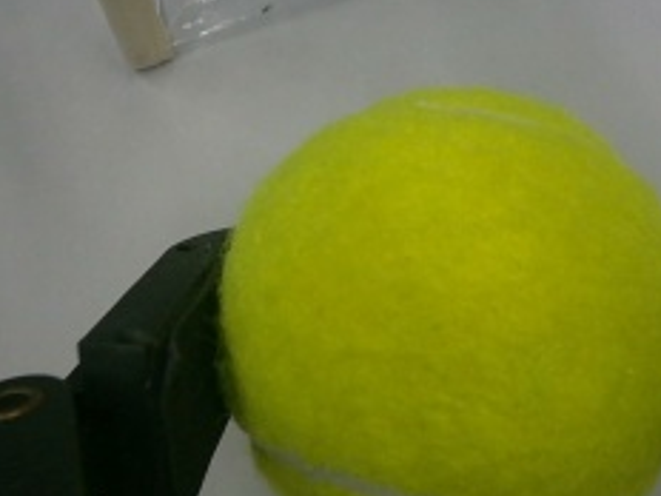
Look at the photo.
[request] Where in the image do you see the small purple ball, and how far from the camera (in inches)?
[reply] No small purple ball in view.
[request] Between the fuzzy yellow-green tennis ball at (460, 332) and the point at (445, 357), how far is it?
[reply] 0.1 inches.
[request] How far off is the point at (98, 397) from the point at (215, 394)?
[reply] 0.7 inches.
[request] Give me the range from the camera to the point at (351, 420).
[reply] 2.6 inches.
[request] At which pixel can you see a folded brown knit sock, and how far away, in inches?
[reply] Not in view.
